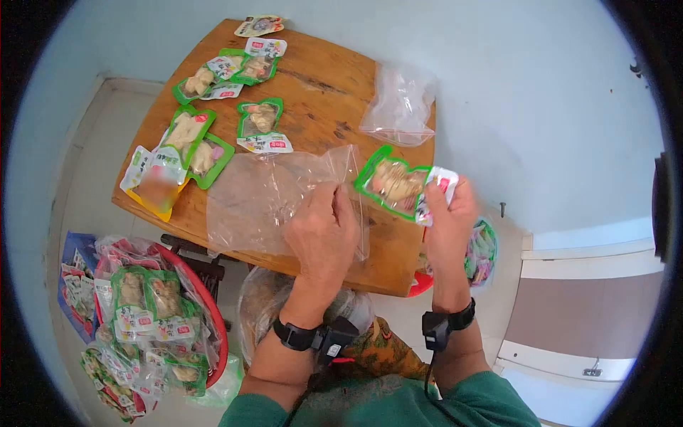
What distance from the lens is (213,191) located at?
11.53 inches

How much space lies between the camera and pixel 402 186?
0.867 ft

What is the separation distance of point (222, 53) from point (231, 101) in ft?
0.44

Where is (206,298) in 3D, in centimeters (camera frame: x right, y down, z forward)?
(-25.0, 17.4, 33.9)

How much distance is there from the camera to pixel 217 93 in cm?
29.5

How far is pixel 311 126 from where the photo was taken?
355mm

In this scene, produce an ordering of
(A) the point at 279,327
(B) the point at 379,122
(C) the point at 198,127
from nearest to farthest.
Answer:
(A) the point at 279,327
(C) the point at 198,127
(B) the point at 379,122

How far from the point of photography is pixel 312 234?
0.743ft

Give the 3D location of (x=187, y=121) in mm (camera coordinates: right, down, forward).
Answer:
(-243, -141, 273)

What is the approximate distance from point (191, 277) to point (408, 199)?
0.40 meters

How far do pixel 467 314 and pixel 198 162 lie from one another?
0.47m

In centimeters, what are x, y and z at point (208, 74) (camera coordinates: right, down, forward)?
(-23.0, -24.0, 28.8)

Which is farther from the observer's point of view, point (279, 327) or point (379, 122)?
point (379, 122)

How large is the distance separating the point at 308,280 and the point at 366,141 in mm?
257

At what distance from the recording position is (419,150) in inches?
16.53

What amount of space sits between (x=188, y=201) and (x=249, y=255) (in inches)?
5.11

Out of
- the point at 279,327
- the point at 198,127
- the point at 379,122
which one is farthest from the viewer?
the point at 379,122

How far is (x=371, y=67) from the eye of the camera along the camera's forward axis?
0.41 meters

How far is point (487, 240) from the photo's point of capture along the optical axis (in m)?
0.89

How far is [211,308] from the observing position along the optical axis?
34.0 centimetres

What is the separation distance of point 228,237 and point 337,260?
0.17 m
